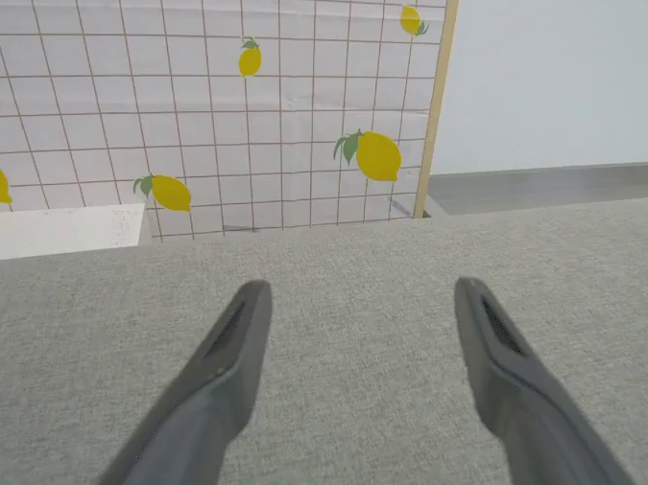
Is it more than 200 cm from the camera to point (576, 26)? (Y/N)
N.
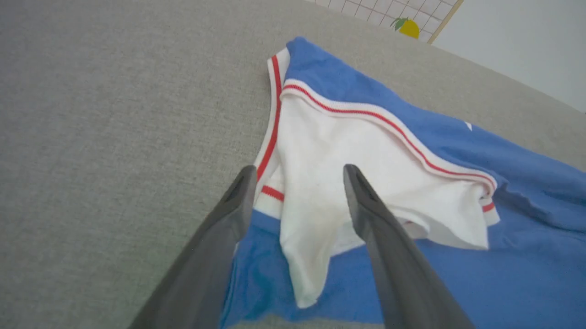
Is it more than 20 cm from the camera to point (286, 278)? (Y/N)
N.
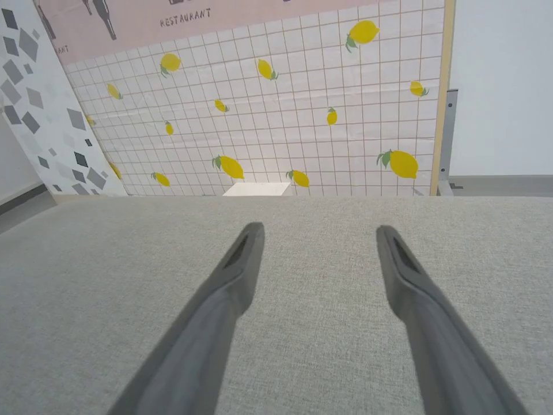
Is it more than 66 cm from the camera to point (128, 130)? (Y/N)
Y.
